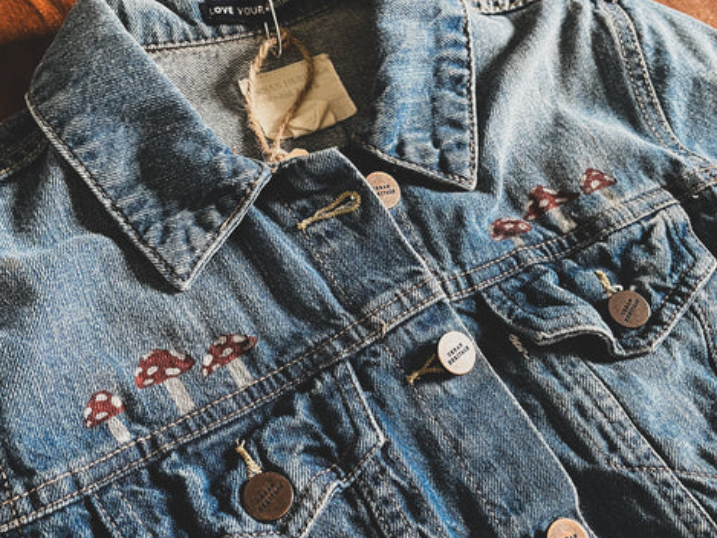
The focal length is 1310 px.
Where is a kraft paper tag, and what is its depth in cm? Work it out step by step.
Pixel: (289, 89)
Edge pixels: (246, 97), (349, 95)
Size in pixels = sqrt((349 - 246)**2 + (97 - 95)**2) = 103 px
Physical size ~ 4.4 cm
Distance = focal length * physical size / size in pixels = 1310 * 4.4 / 103 = 56.0 cm
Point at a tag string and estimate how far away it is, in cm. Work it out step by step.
Pixel: (251, 93)
Edge pixels: (268, 161), (285, 29)
Size in pixels = sqrt((285 - 268)**2 + (161 - 29)**2) = 133 px
Physical size ~ 5.6 cm
Distance = focal length * physical size / size in pixels = 1310 * 5.6 / 133 = 55.2 cm
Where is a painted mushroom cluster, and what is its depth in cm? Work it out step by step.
Pixel: (170, 378)
Edge pixels: (84, 419), (256, 340)
Size in pixels = sqrt((256 - 84)**2 + (419 - 340)**2) = 189 px
Physical size ~ 6.9 cm
Distance = focal length * physical size / size in pixels = 1310 * 6.9 / 189 = 47.8 cm
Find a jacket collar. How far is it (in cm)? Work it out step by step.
Pixel: (185, 150)
Edge pixels: (51, 141), (470, 31)
Size in pixels = sqrt((470 - 51)**2 + (141 - 31)**2) = 433 px
Physical size ~ 17.2 cm
Distance = focal length * physical size / size in pixels = 1310 * 17.2 / 433 = 52.0 cm
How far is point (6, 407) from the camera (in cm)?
46.2
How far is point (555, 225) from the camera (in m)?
0.527
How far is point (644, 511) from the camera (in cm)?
48.4
